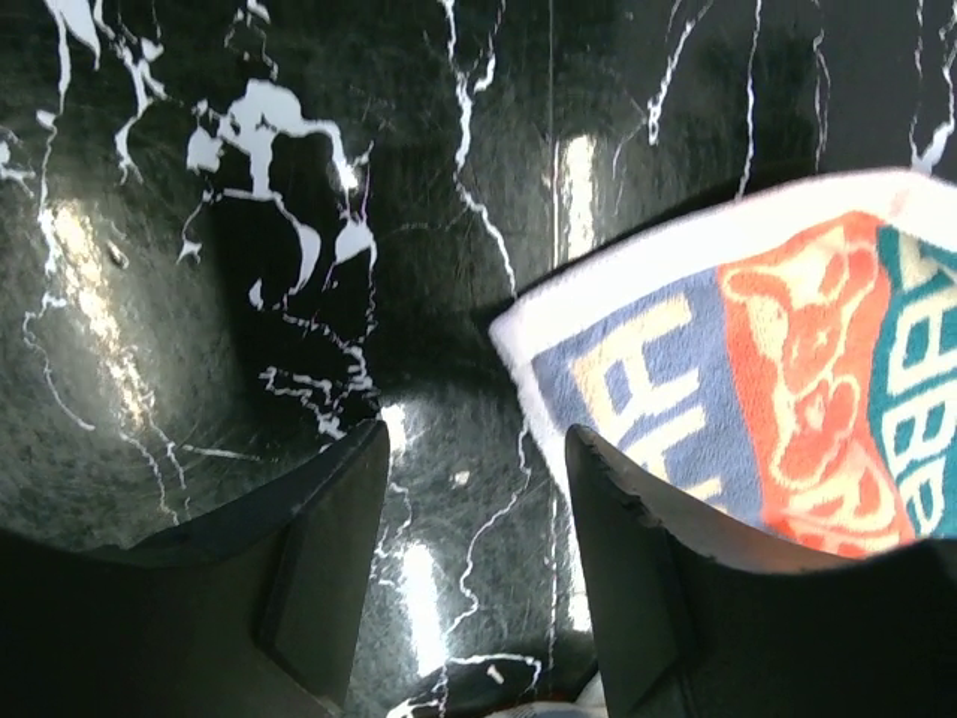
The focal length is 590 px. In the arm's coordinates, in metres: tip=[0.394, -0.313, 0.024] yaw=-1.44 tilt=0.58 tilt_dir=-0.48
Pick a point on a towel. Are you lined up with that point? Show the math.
Towel: at (758, 344)
Spot straight below the gripper: (459, 420)
Gap right in the picture ≈ 0.091 m
Gap up in the picture ≈ 0.015 m
Picture right, in the arm's axes = (cos(yaw), sin(yaw)) = (cos(-1.44), sin(-1.44)) = (0.130, -0.991)
Picture up, in the arm's axes = (-sin(yaw), cos(yaw)) = (0.991, 0.130)
Move = gap right × picture right + gap up × picture up = 0.091 × (0.130, -0.991) + 0.015 × (0.991, 0.130) = (0.027, -0.088) m
Target = tip + move = (0.394, -0.313) + (0.027, -0.088) = (0.421, -0.401) m
Distance to move = √(0.027² + (-0.088)²) = 0.092 m
Lined up (within 0.02 m)? 0.092 ≥ 0.02, so no
